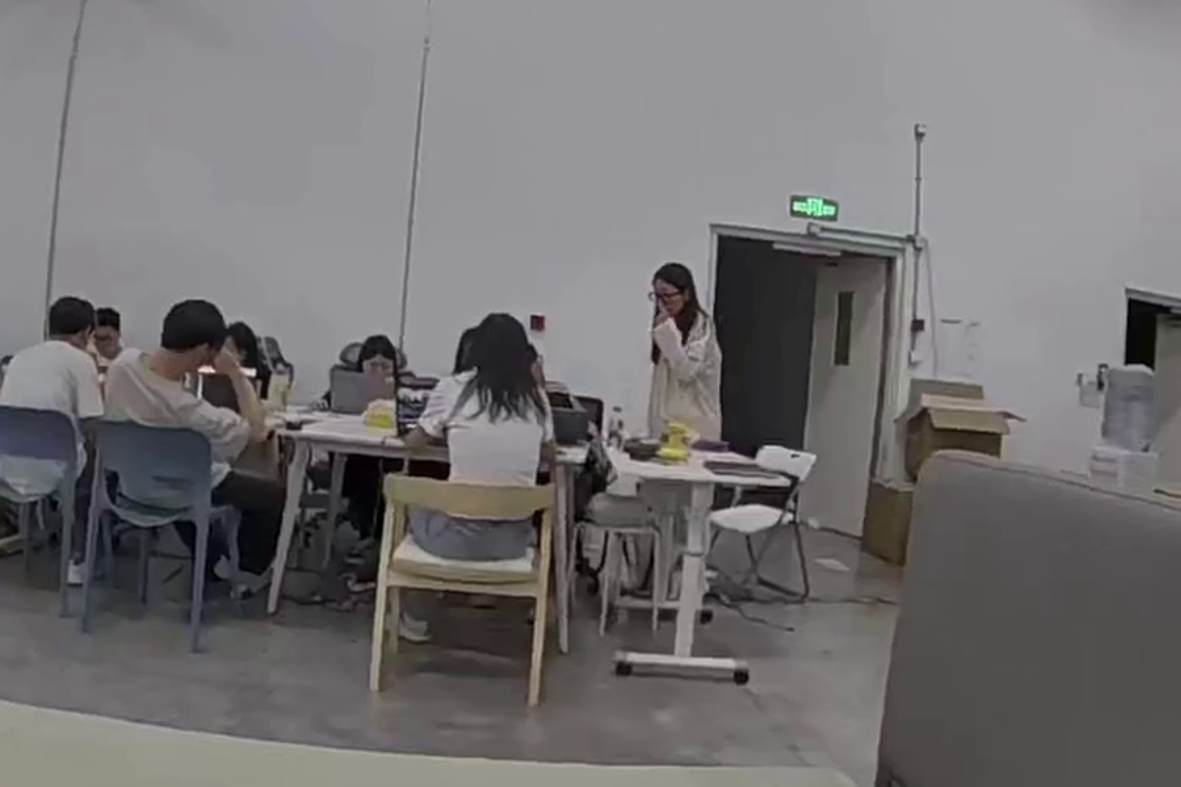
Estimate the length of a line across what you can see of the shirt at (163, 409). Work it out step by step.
Actual size: about 53.9 cm
Opposite edges: (107, 373), (236, 456)
Apparent size = sqrt((236 - 107)^2 + (456 - 373)^2) = 153 px
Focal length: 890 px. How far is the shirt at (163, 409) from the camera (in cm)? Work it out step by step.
Distance = focal length * actual size / apparent size = 890 * 53.9 / 153 = 313.5 cm
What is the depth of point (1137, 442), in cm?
386.9
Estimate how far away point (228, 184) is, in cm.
583.9
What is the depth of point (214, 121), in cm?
580.7
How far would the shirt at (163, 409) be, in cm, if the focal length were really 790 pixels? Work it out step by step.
Distance = focal length * actual size / apparent size = 790 * 53.9 / 153 = 278.3 cm
